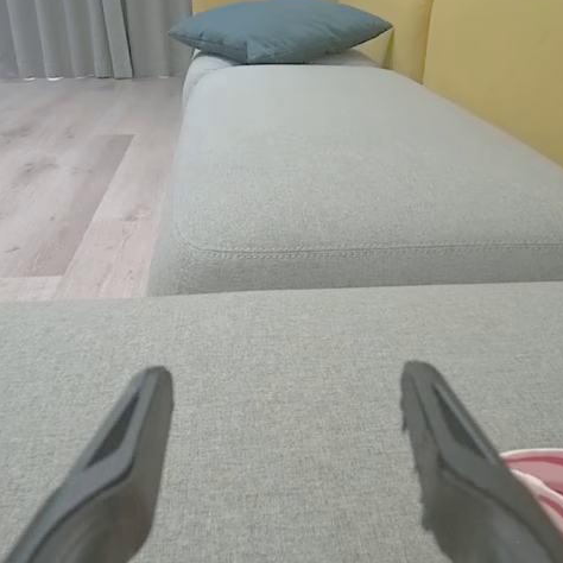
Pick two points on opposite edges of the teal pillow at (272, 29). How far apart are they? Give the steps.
Physical size ≈ 64.1 cm
Endpoints: (172, 29), (388, 29)
Apparent size = 388 - 172 = 216 px
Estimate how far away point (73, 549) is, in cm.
6.7
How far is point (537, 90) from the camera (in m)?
0.948
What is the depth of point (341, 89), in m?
1.151
